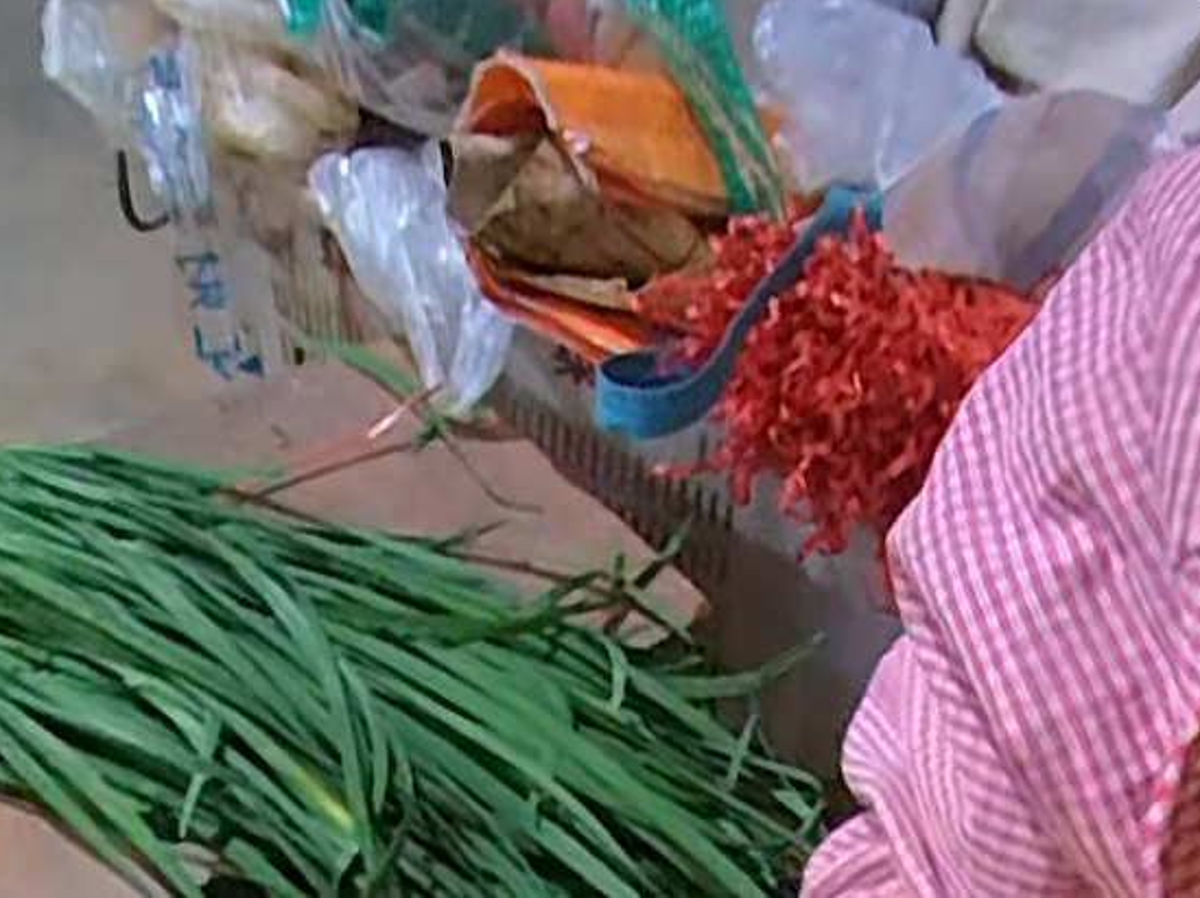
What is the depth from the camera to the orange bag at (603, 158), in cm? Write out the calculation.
Opposite edges: (589, 62), (589, 363)
Physical size across the view ≈ 16.7 cm
Apparent size = 363 - 62 = 301 px
Focal length ≈ 1450 px
Distance from the camera = focal length · physical size / apparent size = 1450 · 16.7 / 301 = 80.4 cm
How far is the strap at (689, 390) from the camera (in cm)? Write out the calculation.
Opposite edges: (598, 423), (882, 206)
Physical size across the view ≈ 17.0 cm
Apparent size = √((882 - 598)² + (423 - 206)²) = 357 px
Distance from the camera = focal length · physical size / apparent size = 1450 · 17.0 / 357 = 69.0 cm
